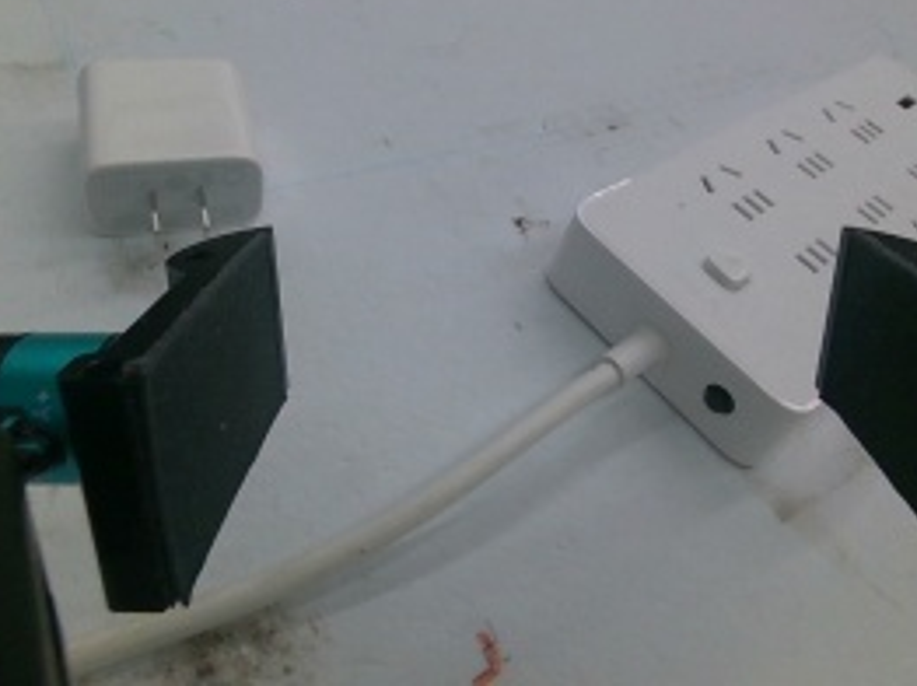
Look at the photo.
Could you tell me the width of the white charger near (169, 148) in cm? Digits only.
Answer: 4.4
How far does the white charger near (169, 148) lie from the point of view of this shot in cm? Digits only.
Answer: 20.6
Checking: how far is the white power strip near (796, 222) from my camera right now in cm? Digits only.
Answer: 24.4
